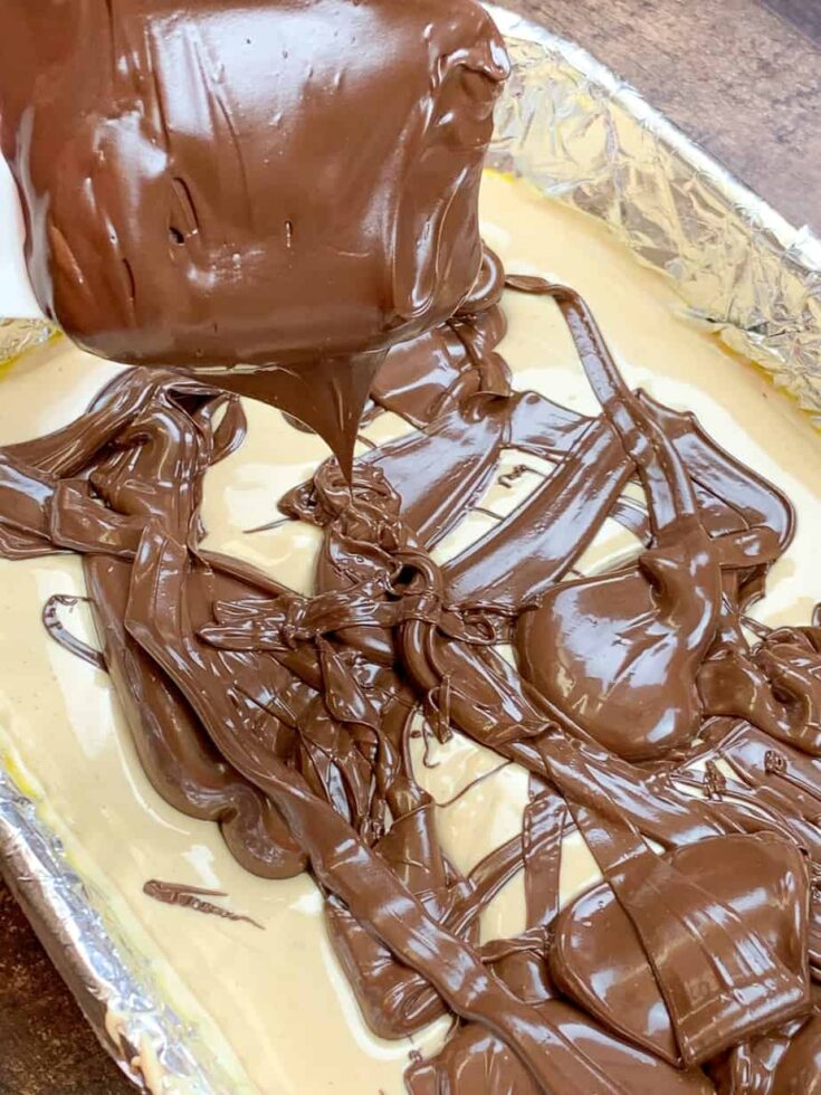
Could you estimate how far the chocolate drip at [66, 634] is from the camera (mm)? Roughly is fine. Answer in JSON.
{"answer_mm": 489}

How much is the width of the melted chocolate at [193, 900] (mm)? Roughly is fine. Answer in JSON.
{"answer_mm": 6}

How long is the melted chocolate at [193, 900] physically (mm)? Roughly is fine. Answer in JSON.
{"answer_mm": 35}

